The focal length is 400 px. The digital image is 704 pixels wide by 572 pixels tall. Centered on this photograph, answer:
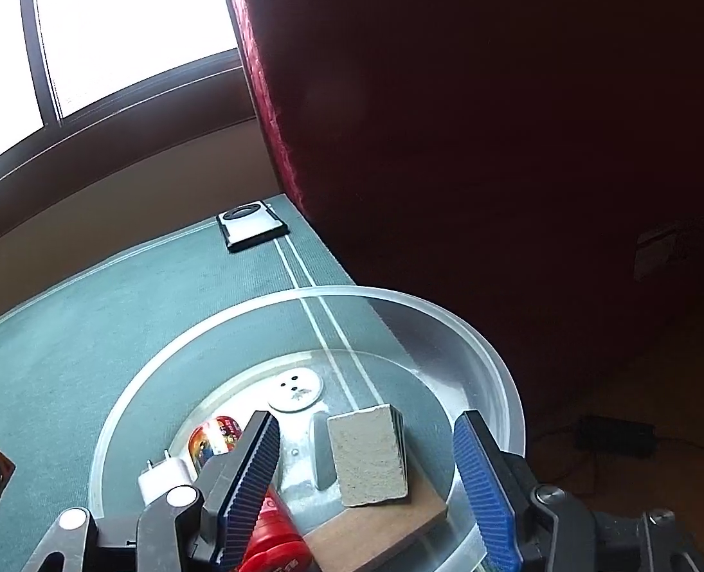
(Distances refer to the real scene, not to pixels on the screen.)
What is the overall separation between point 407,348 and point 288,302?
89mm

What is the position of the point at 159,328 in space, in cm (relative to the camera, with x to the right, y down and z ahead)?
(-18.4, 3.8, 34.6)

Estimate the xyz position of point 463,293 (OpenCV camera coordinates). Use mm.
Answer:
(197, 12, 688)

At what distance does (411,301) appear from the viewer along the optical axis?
248 mm

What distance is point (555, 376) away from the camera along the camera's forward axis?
0.888 meters

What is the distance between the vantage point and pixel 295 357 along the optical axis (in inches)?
10.76

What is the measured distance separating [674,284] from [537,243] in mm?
745

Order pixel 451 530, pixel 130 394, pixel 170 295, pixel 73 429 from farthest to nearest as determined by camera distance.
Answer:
pixel 170 295, pixel 73 429, pixel 130 394, pixel 451 530

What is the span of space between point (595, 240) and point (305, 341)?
30.02 inches

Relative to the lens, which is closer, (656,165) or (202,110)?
(202,110)

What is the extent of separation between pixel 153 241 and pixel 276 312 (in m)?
0.413

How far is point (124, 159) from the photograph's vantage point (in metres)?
0.661

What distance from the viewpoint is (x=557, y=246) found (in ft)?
2.394

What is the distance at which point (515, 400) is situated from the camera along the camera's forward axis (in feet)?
0.544

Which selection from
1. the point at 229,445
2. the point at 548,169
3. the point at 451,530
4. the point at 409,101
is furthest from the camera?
the point at 548,169

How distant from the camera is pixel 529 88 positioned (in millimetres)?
581

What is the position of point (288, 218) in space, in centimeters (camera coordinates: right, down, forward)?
(-8.5, -9.0, 52.1)

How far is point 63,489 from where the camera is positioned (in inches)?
7.60

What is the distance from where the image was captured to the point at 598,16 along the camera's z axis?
0.564 meters

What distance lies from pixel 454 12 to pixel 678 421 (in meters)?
1.111

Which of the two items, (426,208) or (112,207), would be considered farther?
(112,207)

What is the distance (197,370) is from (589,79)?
830 mm

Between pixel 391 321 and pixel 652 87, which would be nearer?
pixel 391 321
